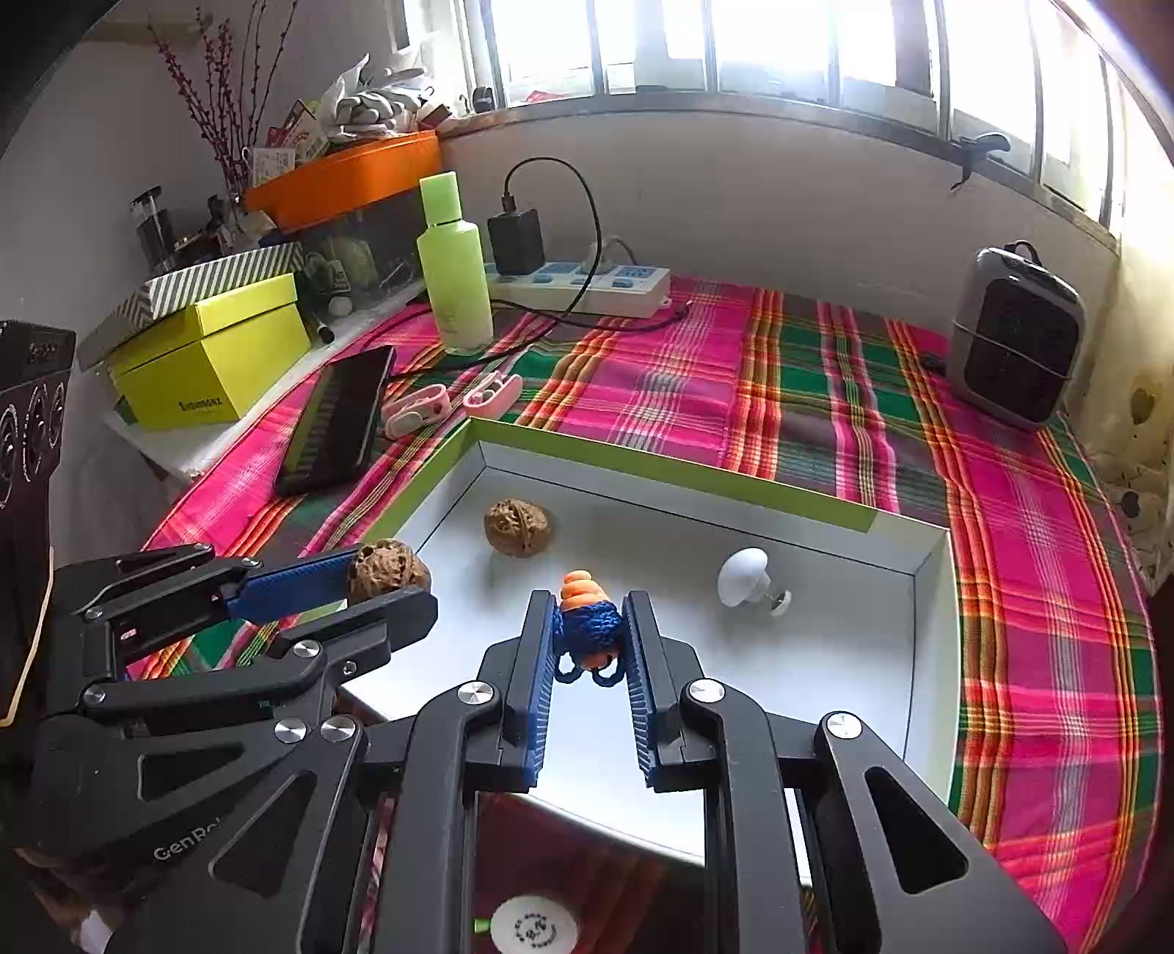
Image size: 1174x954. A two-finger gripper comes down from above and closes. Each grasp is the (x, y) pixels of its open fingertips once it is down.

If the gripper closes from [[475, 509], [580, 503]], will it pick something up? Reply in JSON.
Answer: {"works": false, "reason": "slips"}

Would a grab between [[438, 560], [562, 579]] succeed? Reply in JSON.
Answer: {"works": false, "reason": "slips"}

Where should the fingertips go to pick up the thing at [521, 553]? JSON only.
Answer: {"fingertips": [[451, 543], [595, 538]]}

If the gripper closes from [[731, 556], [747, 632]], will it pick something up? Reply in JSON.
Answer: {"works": true}

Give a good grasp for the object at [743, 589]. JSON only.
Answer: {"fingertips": [[729, 553], [742, 636]]}

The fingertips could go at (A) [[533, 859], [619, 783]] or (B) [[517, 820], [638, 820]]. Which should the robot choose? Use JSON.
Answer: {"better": "A", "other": "slips"}

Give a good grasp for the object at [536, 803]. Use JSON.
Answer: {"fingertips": [[549, 848], [584, 784]]}

